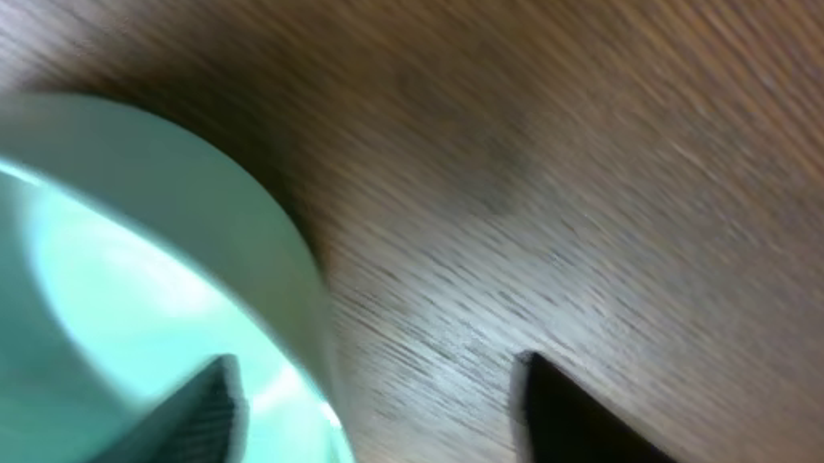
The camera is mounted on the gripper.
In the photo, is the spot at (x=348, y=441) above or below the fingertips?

Below

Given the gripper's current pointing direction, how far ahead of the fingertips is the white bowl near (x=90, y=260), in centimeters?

2.7 cm

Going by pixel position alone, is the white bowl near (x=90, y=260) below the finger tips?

No

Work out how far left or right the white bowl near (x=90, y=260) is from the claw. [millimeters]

Left: 65 mm

